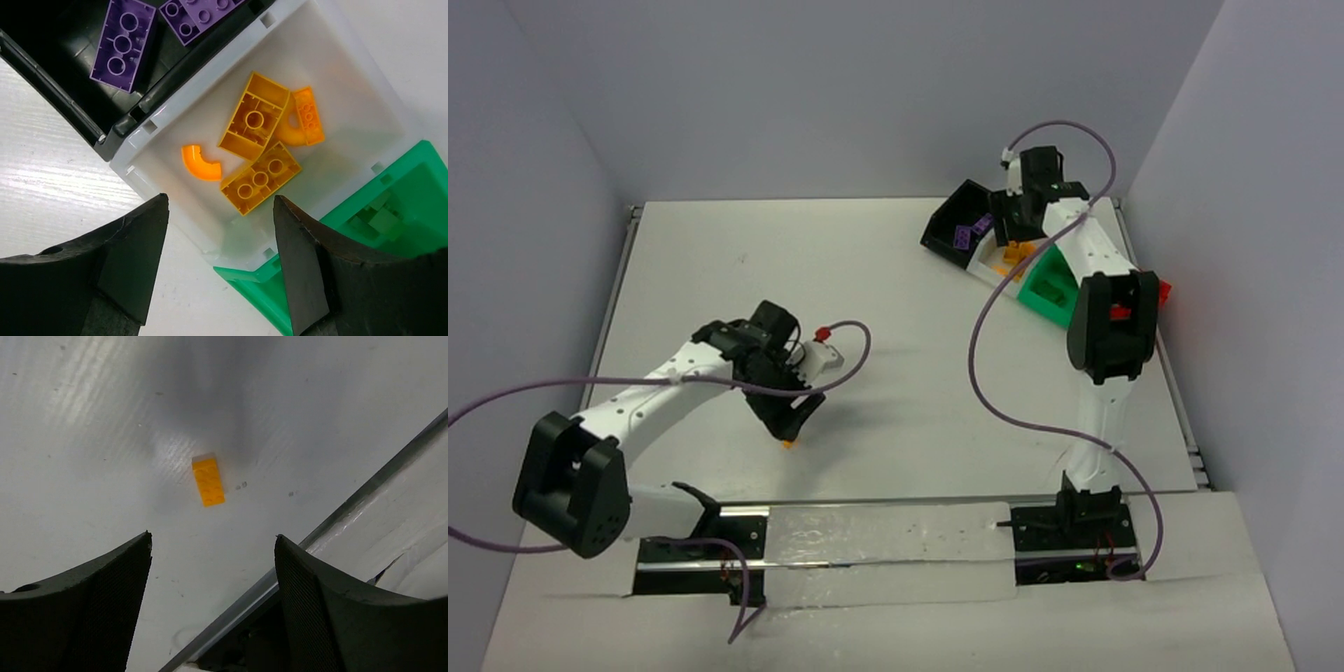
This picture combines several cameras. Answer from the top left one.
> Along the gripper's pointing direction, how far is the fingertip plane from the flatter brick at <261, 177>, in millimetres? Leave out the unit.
58
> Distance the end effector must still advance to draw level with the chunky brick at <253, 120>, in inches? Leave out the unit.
2.8
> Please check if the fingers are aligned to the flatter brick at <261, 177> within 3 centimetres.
No
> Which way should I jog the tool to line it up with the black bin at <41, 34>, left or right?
left
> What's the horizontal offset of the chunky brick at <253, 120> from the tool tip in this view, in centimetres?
right 2.2
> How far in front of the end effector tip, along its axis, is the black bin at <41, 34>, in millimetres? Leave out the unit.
123
